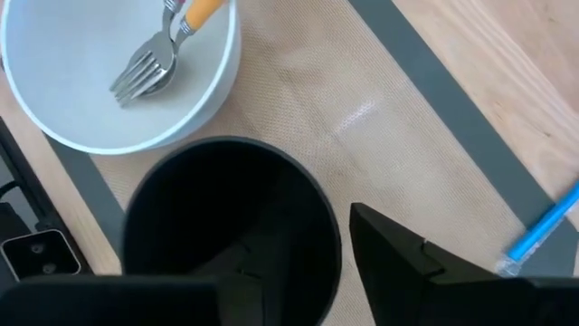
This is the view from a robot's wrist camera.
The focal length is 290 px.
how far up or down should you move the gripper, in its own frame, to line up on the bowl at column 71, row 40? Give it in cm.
6.6 centimeters up
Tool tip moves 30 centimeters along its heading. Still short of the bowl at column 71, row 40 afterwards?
nope
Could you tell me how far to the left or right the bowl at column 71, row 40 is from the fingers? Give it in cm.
16.8 centimeters to the left
